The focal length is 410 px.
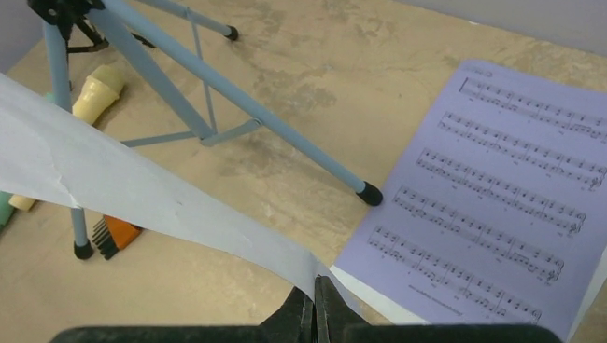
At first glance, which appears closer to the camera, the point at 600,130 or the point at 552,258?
the point at 552,258

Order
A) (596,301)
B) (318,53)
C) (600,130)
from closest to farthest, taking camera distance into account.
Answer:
(596,301), (600,130), (318,53)

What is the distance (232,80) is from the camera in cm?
58.5

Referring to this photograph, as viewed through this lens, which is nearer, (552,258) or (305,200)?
(552,258)

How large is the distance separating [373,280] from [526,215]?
0.532ft

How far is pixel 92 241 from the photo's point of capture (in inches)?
19.84

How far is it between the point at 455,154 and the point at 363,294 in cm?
18.0

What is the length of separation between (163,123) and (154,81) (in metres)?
0.194

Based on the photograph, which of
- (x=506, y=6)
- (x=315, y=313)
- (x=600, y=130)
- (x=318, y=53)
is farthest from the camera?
(x=318, y=53)

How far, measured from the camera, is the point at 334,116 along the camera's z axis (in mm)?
505

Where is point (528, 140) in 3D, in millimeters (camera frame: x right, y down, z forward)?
(237, -33, 418)

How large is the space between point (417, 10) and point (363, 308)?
40.1 centimetres

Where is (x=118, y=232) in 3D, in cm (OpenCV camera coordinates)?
(-22.4, 7.4, 49.7)

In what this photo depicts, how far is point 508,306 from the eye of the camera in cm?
35.0

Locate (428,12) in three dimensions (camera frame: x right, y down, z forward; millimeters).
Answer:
(168, -214, 543)

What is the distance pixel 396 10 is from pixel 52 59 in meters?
0.422

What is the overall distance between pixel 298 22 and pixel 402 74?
0.627ft

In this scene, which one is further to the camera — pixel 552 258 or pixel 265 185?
pixel 265 185

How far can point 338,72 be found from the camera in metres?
0.538

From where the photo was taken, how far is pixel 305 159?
0.486 m

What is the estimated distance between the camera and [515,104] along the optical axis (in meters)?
0.441

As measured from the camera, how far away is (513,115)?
43.6cm

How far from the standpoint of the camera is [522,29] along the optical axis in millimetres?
481
